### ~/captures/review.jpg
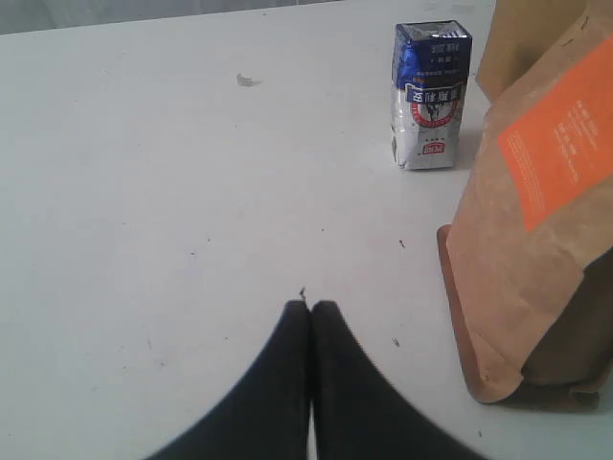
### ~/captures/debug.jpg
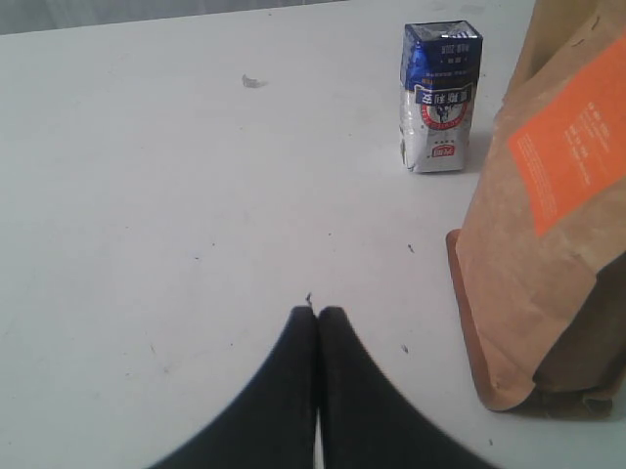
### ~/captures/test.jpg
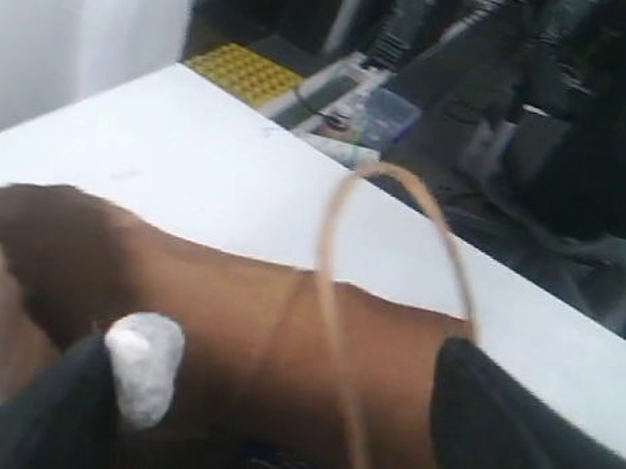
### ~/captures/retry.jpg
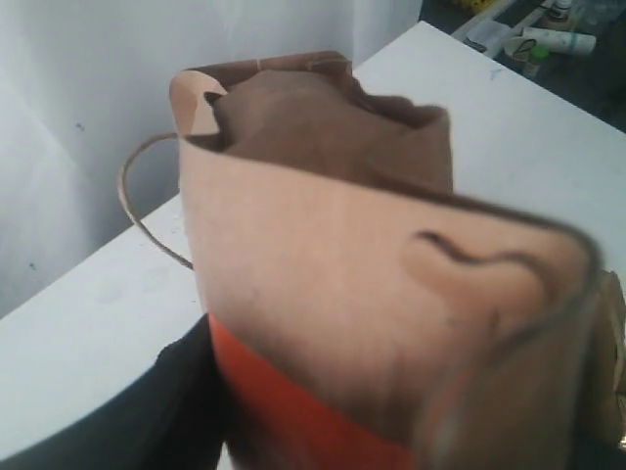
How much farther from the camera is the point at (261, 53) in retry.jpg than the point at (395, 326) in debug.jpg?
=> 390 mm
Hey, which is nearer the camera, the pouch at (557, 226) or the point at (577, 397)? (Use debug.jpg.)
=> the pouch at (557, 226)
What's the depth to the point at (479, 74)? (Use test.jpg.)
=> 2933 mm
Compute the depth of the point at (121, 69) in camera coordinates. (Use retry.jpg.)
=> 520 mm
